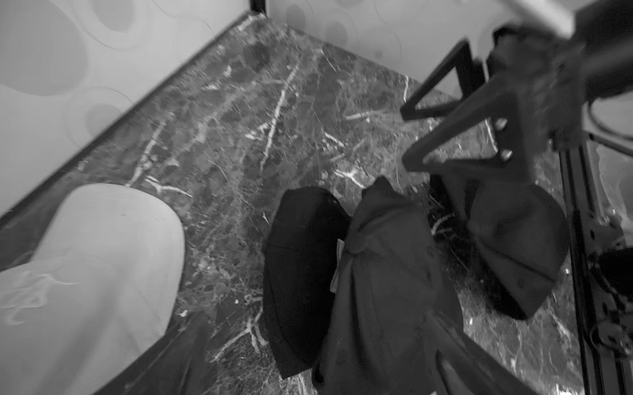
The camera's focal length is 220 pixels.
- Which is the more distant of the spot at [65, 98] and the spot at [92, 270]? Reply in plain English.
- Checking the spot at [65, 98] against the spot at [92, 270], the farther from the camera turns out to be the spot at [65, 98].
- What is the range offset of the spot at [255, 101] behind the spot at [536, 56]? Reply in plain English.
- Relative to the spot at [536, 56], the spot at [255, 101] is further back by 27.1 cm.
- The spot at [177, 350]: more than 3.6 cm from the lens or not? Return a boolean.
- true
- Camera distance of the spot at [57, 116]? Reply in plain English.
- The distance from the camera to the spot at [57, 116] is 30.5 cm.
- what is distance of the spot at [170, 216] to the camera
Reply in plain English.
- The spot at [170, 216] appears at a camera distance of 27.2 cm.
